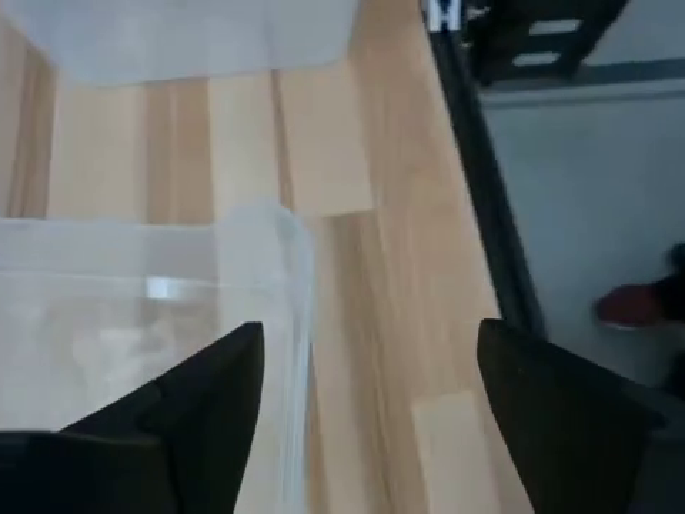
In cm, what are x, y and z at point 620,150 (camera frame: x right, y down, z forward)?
(75.6, -29.0, 127.7)

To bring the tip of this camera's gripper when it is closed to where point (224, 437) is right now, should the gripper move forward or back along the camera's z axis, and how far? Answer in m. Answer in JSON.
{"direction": "back", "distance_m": 0.032}

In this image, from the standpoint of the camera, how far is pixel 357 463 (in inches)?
8.40

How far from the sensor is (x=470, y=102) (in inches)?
11.22

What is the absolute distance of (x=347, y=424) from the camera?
0.219m

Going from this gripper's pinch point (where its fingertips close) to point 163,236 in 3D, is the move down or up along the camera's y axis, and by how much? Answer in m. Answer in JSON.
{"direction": "up", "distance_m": 0.031}

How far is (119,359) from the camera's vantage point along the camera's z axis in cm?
22.3

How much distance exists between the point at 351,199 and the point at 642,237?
1.203 m

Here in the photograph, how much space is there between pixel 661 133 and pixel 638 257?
39.7 cm

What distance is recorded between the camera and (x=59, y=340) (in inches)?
8.84

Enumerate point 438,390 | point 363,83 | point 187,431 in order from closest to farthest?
point 187,431
point 438,390
point 363,83

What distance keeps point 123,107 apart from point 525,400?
0.274m

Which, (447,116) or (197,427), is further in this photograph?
(447,116)

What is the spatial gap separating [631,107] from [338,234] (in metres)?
1.414

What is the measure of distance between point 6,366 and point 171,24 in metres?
0.226

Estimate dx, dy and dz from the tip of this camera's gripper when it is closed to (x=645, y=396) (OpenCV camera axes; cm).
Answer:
(3.9, 0.1, -4.0)

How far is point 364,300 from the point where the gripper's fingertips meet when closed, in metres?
0.130

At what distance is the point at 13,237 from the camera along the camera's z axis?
241 millimetres

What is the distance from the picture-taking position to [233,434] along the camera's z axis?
0.082 meters

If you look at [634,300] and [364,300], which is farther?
[634,300]

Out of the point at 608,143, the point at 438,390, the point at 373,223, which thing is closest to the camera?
the point at 438,390

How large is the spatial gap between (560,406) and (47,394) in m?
0.230

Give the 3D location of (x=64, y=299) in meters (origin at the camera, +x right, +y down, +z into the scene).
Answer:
(-0.143, 0.022, 0.231)

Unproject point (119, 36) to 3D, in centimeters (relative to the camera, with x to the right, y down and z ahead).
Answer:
(-14.3, -14.1, 29.0)

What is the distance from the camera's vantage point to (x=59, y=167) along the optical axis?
0.256 m

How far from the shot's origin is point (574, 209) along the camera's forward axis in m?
1.211
